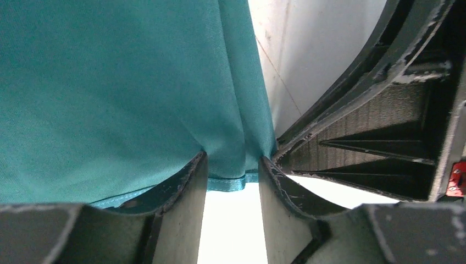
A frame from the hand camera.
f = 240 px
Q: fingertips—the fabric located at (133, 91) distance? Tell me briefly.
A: Right now, the fabric located at (133, 91) is 70 mm from the gripper tips.
